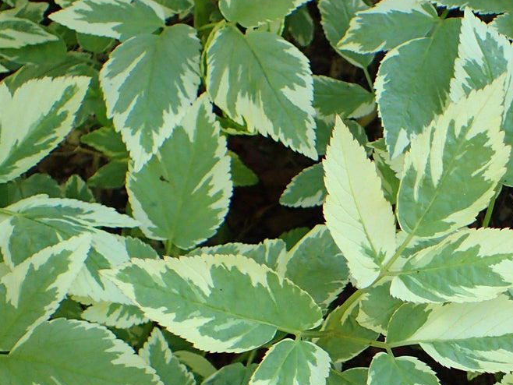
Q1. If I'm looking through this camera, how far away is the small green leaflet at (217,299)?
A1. 295 millimetres.

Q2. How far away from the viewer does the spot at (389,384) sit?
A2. 306 millimetres.

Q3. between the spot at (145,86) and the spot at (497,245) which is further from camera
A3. The spot at (145,86).

